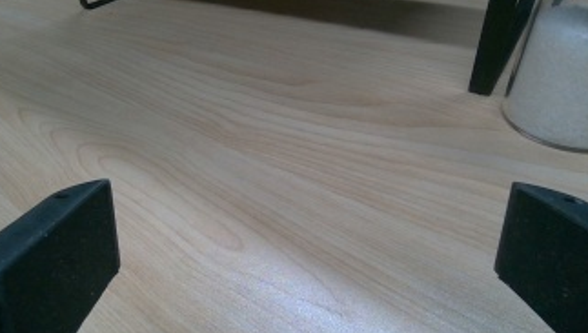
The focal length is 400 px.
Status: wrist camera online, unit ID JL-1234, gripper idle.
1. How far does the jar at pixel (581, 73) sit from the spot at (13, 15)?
46.8 cm
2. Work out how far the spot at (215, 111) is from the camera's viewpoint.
22.4 cm
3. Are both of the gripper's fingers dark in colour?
Yes, both are dark.
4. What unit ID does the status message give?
The unit ID is JL-1234.
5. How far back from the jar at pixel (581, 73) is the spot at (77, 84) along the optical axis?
9.5 cm
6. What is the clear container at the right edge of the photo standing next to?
It is standing next to a black leg or support.
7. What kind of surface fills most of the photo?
Most of the photo shows a light surface with a wood-grain pattern.
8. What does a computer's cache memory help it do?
Reach frequently used data faster.
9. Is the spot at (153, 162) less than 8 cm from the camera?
no
